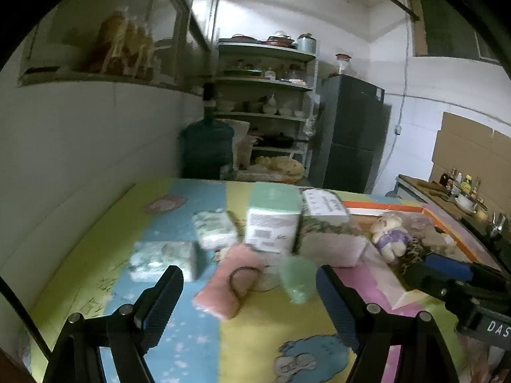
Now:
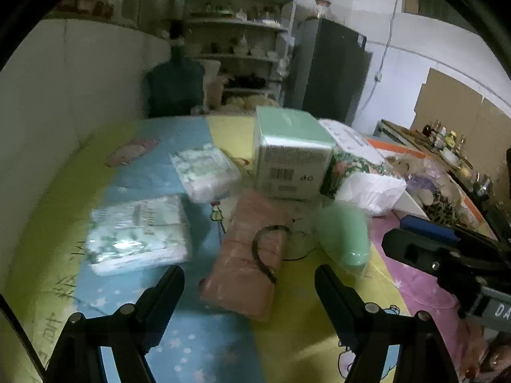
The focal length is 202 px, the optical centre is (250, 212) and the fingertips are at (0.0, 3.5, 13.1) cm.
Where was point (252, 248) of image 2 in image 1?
[229, 278]
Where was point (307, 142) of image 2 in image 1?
[280, 211]
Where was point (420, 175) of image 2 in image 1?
[397, 230]
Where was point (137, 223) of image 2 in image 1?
[163, 254]
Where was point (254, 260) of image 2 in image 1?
[228, 286]
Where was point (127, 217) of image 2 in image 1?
[158, 249]
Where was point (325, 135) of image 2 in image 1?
[296, 205]
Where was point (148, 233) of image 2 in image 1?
[169, 260]
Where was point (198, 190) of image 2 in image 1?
[206, 240]
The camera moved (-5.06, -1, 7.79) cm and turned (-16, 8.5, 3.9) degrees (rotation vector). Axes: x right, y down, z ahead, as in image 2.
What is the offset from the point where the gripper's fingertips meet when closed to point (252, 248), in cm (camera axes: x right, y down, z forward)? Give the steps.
Same point in image 1: (229, 278)
Lens distortion: small
With the camera's turn undone = (229, 278) rotated by (16, -8.5, -3.9) degrees = (202, 222)
Shift in x = 202 - 252 = -50 px
Pixels from centre = 202 - 250 = -48 px
Depth = (focal length · move right - pixels from centre · move ahead) / shift = (202 · (-5.06) - (-48) · 7.79) / (-50) = (-1022.12 - (-373.92)) / (-50) = -648.2 / (-50) = 13.0 cm
Right of the camera = (x - centre x) · depth / focal length = (252 - 250) · 13.0 / 202 = 0.1 cm
Down from the camera = (y - centre y) · depth / focal length = (248 - 212) · 13.0 / 202 = 2.3 cm
Offset = (right, down, depth) - fingertips = (0.1, 2.3, 13.0) - (0.0, 3.5, 13.1) = (0.1, -1.2, -0.1) cm
If I closed now, would that point be between the fingertips? maybe
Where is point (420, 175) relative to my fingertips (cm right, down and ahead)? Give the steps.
Same point in image 1: (397, 230)
Lens distortion: too large to triangulate
Estimated depth ≈ 20.3 cm
Right of the camera ≈ 23.8 cm
Down from the camera ≈ -5.2 cm
Offset = (right, down, depth) - fingertips = (23.8, -5.2, 20.3) - (0.0, 3.5, 13.1) = (23.8, -8.7, 7.2) cm
If I closed now, would that point be between the fingertips? no
